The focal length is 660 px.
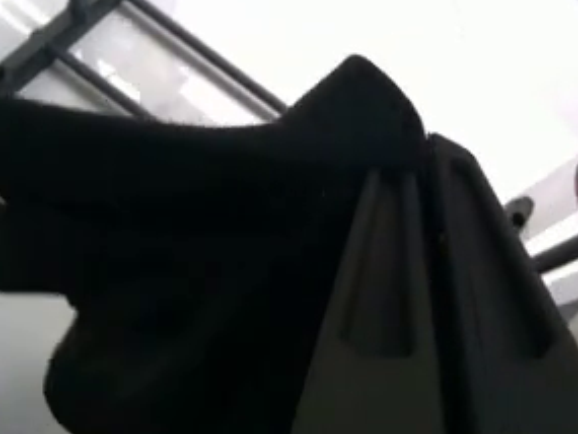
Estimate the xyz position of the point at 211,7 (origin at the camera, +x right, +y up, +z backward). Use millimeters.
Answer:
(-121, 340, -1065)

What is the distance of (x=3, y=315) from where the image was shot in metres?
0.902

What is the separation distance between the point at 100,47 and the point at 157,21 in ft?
0.313

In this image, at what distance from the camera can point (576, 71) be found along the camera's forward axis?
3.680 ft

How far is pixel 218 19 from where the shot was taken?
106.0 cm

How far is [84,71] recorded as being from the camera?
1.003m

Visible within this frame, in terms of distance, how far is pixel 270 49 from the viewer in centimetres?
105.9

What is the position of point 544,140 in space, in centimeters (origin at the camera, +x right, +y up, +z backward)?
(43.6, 12.9, -107.6)

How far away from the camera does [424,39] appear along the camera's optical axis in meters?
1.102

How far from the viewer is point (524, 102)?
109.2cm

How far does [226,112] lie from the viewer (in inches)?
40.32

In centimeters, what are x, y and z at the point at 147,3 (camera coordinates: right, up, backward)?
(-22.0, 33.8, -104.8)

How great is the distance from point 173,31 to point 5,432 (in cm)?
60.5

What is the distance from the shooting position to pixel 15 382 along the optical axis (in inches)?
34.88
